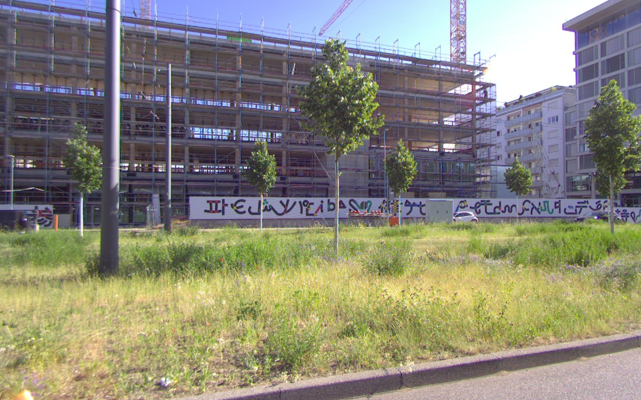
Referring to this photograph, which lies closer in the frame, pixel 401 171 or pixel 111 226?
pixel 111 226

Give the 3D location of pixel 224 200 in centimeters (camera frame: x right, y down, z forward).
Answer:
(-903, 0, 3682)

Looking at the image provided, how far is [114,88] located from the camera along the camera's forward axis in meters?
8.41

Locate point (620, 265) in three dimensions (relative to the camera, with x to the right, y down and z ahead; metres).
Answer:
(5.20, 1.09, 6.65)

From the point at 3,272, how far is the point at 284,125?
38.8 meters

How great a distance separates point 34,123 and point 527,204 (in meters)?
53.0

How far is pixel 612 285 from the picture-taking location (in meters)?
6.27

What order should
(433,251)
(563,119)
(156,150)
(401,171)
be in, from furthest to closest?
1. (563,119)
2. (156,150)
3. (401,171)
4. (433,251)

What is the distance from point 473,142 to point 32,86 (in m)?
53.7

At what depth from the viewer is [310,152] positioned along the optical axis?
4981 cm

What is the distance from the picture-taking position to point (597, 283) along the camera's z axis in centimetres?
629

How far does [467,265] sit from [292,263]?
394 centimetres

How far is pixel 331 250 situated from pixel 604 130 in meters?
10.2

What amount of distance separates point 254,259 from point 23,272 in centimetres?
505

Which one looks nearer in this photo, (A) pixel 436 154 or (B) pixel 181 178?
(B) pixel 181 178

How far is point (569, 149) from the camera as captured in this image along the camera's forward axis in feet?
253

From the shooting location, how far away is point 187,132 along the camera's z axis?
43.4m

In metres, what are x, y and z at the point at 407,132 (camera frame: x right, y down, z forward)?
(12.60, -9.41, 56.03)

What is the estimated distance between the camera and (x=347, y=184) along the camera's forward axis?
46.4 metres

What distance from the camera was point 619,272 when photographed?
655cm

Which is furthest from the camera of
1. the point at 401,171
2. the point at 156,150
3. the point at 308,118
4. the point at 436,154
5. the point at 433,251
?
the point at 436,154

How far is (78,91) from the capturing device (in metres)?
39.5

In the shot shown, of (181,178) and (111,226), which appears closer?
(111,226)
